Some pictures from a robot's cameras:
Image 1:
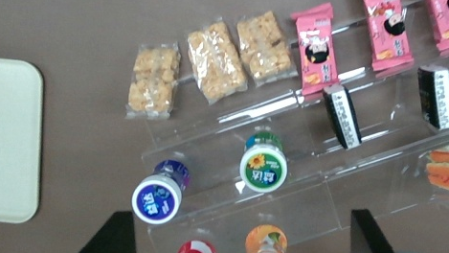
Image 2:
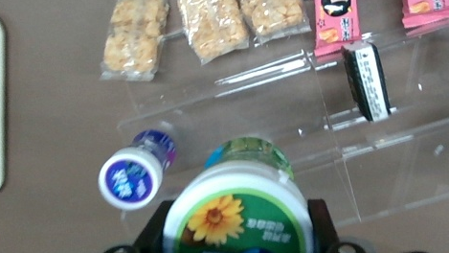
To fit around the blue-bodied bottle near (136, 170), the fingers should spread 0.053 meters.
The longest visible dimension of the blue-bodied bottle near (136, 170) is 0.096 meters.
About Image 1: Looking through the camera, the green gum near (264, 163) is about 0.434 meters away.
